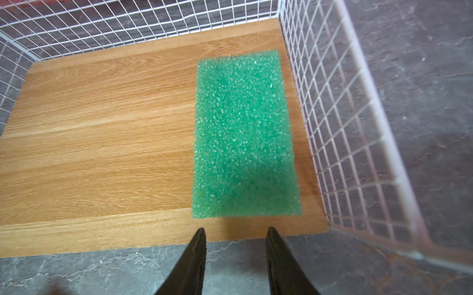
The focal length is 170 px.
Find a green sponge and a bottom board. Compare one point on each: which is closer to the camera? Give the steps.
Green sponge: at (243, 132), depth: about 11.5 cm
Bottom board: at (102, 127), depth: about 15.4 cm
Depths: 11.5 < 15.4
Answer: green sponge
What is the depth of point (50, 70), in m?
0.189
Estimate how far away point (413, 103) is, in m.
0.140
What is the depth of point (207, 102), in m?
0.125
